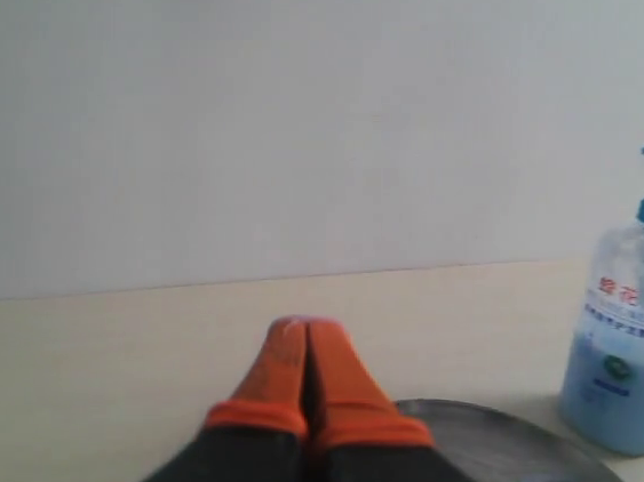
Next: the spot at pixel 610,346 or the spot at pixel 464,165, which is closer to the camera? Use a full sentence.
Of the two, the spot at pixel 610,346 and the spot at pixel 464,165, the one nearest the camera is the spot at pixel 610,346.

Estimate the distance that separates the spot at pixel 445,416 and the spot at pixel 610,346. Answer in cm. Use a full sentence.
The real-world distance between the spot at pixel 445,416 and the spot at pixel 610,346 is approximately 14.4 centimetres.

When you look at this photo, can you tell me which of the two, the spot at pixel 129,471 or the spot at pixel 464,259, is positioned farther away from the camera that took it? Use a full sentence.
Of the spot at pixel 129,471 and the spot at pixel 464,259, the one farther from the camera is the spot at pixel 464,259.

